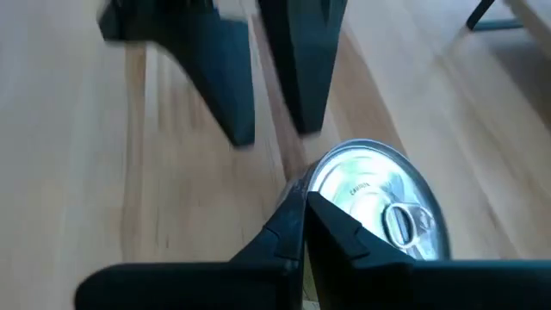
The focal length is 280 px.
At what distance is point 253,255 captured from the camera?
0.199ft

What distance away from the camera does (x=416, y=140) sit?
0.201 meters

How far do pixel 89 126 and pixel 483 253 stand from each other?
26.3 cm

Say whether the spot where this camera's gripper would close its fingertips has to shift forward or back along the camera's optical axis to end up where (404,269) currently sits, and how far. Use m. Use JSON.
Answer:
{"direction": "back", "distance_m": 0.072}

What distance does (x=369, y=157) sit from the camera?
13.9 cm

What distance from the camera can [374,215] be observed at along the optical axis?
0.129m

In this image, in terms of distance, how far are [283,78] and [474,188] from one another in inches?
6.45

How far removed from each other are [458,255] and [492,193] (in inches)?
2.13

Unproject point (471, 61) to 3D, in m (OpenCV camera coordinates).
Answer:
(0.168, -0.083, 0.245)

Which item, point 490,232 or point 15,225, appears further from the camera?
point 490,232

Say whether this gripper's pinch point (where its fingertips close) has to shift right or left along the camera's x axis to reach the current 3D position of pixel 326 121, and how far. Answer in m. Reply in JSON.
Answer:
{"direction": "right", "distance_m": 0.022}

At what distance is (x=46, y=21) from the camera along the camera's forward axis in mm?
225

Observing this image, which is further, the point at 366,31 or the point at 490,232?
the point at 366,31

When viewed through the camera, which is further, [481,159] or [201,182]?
[481,159]

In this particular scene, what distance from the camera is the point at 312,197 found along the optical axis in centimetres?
9.9

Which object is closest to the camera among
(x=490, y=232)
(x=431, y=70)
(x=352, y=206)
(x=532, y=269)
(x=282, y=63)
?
(x=532, y=269)

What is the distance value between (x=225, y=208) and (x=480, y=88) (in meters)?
0.227

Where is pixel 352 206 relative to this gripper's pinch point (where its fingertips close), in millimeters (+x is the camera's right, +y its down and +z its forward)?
(22, 4, 17)

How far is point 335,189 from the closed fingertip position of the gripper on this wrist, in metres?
0.022

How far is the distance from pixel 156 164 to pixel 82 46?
0.125m

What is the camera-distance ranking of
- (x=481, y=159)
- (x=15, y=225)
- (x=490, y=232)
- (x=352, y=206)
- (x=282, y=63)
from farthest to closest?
(x=481, y=159) → (x=490, y=232) → (x=15, y=225) → (x=352, y=206) → (x=282, y=63)

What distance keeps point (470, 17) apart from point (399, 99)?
12.9 centimetres

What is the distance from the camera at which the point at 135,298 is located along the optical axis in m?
0.036

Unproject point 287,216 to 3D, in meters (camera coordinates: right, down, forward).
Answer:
(0.002, 0.018, 0.082)

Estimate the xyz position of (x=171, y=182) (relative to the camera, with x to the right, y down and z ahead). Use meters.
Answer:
(-0.067, 0.017, 0.171)

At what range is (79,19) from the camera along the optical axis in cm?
22.9

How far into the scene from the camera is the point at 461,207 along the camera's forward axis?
0.592 feet
